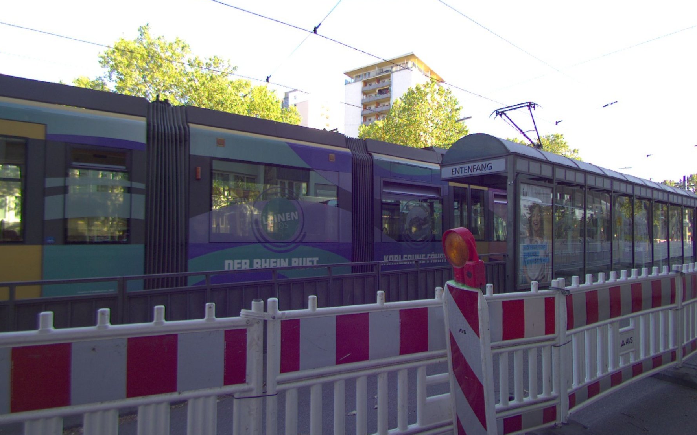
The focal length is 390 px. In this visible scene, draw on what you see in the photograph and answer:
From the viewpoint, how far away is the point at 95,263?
199 inches

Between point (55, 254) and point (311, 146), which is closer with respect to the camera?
point (55, 254)

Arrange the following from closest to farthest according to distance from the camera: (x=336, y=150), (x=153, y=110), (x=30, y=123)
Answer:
(x=30, y=123)
(x=153, y=110)
(x=336, y=150)

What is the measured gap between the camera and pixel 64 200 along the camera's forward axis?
4.90 metres

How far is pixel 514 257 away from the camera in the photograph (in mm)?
6663

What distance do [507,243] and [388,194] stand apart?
2456mm

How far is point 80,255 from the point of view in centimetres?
498

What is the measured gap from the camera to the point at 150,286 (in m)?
5.47

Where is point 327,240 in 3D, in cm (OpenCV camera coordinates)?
(-38, 40, 704)

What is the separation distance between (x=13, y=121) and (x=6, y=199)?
92 cm

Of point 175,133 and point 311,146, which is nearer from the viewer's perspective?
point 175,133

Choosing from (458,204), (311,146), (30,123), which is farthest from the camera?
(458,204)

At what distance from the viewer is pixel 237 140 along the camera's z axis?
6.13 meters

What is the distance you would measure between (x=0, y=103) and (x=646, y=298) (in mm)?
7322

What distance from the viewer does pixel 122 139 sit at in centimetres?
533

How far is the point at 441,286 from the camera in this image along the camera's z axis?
18.4 feet

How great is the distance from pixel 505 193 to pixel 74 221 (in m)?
6.49

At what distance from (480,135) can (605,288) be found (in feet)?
14.5

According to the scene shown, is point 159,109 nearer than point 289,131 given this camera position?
Yes

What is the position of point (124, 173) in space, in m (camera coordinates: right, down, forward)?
(-3.07, -0.58, 5.31)

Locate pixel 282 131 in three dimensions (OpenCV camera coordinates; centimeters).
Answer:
(-116, -146, 682)

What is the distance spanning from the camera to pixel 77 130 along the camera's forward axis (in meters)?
5.01

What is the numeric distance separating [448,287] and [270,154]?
11.5 feet
